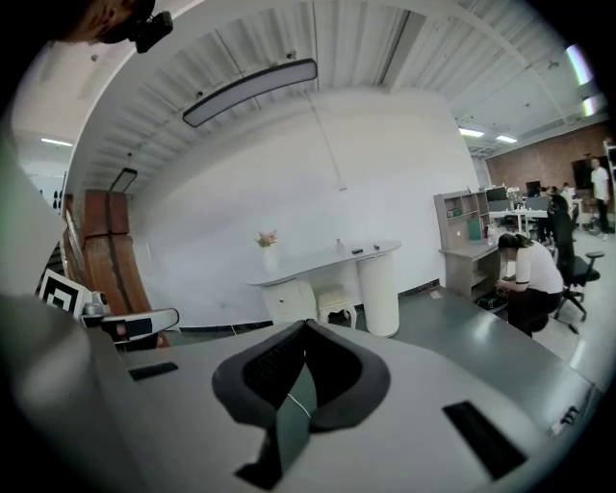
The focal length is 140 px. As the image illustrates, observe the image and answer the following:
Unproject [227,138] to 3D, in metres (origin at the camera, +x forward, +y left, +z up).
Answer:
(1.335, 0.937, 1.279)

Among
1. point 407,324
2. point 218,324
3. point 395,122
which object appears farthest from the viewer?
point 218,324

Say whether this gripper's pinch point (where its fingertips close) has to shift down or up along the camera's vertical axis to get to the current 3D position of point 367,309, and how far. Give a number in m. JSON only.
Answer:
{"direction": "down", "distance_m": 0.439}

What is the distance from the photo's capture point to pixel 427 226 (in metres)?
1.277

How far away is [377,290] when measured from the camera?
3.124ft

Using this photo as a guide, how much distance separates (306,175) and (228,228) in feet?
3.267

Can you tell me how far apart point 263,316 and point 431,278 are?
1993 millimetres

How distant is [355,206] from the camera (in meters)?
1.328

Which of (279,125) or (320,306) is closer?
(320,306)

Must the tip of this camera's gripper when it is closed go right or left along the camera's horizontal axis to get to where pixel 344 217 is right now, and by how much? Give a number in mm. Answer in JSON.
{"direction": "right", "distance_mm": 351}

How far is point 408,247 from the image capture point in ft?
4.356

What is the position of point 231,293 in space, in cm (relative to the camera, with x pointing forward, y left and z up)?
(157.8, 91.1, -54.2)

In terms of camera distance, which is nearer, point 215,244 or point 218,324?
point 215,244

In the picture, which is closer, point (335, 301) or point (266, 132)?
point (335, 301)

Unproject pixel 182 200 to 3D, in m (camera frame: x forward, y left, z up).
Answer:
(1.486, 1.619, 0.606)

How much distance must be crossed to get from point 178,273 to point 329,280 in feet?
6.734

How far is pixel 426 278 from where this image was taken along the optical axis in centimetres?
134.8

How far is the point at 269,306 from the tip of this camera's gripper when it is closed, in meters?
0.998

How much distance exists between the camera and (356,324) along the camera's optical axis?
1.270 m

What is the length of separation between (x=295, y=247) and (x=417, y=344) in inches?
51.77

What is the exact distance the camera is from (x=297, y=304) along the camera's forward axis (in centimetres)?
96.3

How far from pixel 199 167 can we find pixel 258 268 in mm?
1451

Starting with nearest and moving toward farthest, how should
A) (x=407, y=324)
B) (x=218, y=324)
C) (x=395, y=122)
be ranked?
(x=407, y=324) → (x=395, y=122) → (x=218, y=324)

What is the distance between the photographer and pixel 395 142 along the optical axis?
1193 mm

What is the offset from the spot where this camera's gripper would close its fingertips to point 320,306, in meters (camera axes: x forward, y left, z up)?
(0.958, -0.106, -0.397)

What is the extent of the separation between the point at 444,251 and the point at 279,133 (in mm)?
2159

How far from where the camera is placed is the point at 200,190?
1445 millimetres
